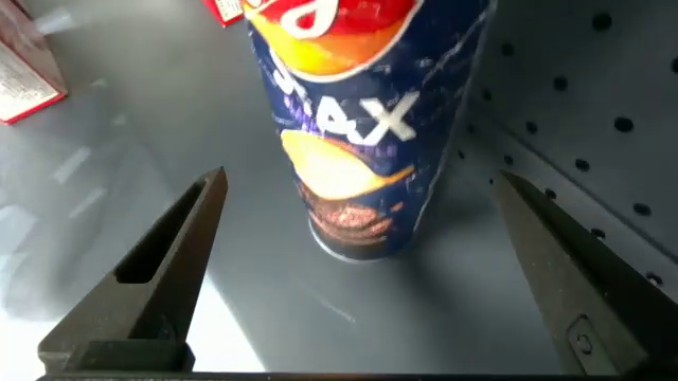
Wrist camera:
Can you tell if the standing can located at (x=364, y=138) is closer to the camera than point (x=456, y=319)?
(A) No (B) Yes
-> (B) Yes
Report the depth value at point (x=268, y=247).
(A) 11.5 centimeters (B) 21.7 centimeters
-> (B) 21.7 centimeters
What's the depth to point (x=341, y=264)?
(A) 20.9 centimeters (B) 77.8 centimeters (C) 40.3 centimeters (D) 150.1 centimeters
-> (A) 20.9 centimeters
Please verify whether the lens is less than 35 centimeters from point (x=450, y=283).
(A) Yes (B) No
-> (A) Yes
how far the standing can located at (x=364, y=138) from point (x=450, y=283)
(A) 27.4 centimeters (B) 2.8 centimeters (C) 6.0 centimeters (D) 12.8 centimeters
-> (D) 12.8 centimeters
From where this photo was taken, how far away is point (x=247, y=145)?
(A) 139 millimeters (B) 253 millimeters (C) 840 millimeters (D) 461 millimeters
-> (B) 253 millimeters
